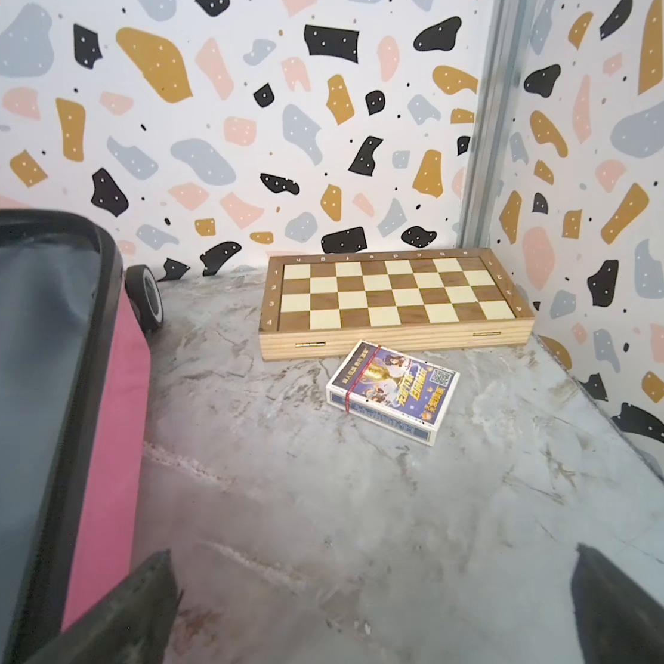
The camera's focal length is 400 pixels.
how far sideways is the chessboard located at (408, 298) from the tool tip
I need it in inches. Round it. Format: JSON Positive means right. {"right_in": 1}
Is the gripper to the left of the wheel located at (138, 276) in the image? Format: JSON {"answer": false}
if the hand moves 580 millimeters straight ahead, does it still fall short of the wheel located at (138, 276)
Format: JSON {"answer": false}
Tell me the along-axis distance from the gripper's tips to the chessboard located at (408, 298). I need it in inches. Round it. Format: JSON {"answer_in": 11}
